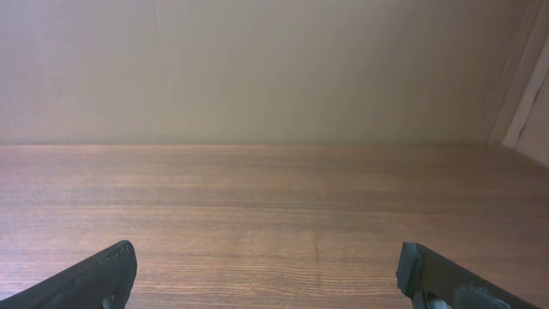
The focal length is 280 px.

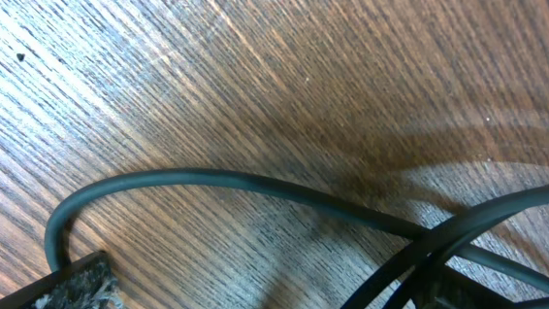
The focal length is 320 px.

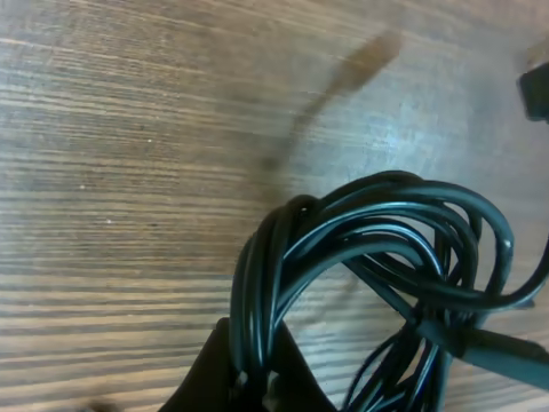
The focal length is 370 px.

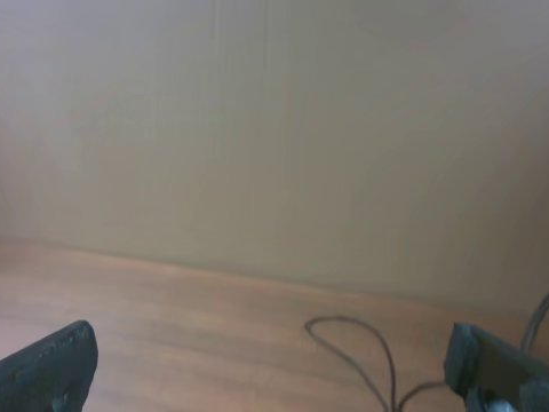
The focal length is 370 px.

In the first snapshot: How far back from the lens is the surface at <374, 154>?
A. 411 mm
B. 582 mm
B
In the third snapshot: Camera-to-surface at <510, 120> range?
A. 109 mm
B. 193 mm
B
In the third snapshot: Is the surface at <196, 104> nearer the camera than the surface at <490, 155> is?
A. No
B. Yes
B
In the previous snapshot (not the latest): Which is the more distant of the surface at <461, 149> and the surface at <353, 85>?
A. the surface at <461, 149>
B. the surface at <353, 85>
A
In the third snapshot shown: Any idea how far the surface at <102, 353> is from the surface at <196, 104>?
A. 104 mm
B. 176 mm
A
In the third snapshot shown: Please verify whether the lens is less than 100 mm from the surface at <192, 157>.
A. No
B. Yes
A
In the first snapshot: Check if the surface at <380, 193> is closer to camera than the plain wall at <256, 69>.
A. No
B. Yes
B
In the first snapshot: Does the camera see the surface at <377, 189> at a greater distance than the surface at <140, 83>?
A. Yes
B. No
B
